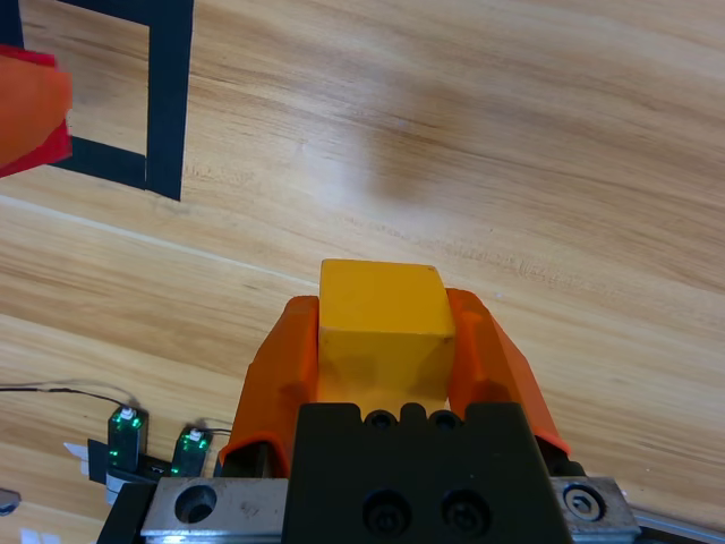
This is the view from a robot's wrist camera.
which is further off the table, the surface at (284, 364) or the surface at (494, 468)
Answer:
the surface at (494, 468)
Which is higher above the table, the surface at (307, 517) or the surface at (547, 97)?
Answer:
the surface at (307, 517)
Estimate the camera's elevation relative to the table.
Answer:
8.9 inches
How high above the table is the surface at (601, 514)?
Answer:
6.9 inches
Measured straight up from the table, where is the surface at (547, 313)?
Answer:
0.0 inches
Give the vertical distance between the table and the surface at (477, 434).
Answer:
6.7 inches
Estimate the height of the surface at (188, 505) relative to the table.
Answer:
7.1 inches
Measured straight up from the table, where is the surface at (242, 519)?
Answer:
7.2 inches
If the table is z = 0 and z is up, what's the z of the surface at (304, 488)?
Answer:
7.2 inches
